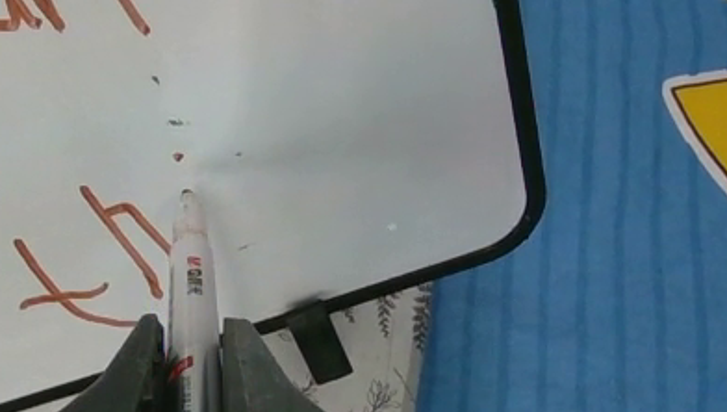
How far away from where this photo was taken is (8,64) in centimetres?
18.9

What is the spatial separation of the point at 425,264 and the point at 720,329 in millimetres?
93

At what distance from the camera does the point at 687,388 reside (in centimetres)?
26.1

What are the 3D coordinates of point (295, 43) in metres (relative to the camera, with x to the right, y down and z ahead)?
(-0.017, -0.040, 0.202)

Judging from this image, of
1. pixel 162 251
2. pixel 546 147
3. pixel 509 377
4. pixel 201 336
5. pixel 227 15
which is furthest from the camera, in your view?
pixel 546 147

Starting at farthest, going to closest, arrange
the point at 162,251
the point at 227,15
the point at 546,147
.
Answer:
the point at 546,147 → the point at 162,251 → the point at 227,15

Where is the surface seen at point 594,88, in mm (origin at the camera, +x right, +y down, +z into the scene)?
(76, -40, 296)

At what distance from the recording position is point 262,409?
0.319 ft

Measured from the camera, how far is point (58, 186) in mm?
210

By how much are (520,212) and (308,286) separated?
6.5 centimetres

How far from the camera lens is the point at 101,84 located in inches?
7.74

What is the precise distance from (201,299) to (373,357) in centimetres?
13.3

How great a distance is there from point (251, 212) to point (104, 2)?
7.0 cm

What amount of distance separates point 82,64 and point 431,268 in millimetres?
120

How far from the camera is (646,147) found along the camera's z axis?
290 millimetres

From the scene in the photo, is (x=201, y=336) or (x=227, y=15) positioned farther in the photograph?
(x=227, y=15)

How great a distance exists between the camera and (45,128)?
20.0cm

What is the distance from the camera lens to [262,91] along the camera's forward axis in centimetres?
20.6

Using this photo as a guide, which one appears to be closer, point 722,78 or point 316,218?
point 316,218

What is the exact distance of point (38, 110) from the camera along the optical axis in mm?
197

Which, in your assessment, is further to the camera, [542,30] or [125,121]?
[542,30]

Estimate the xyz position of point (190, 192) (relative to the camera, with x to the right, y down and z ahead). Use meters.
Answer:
(-0.048, -0.004, 0.216)

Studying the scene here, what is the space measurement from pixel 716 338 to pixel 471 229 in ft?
0.278
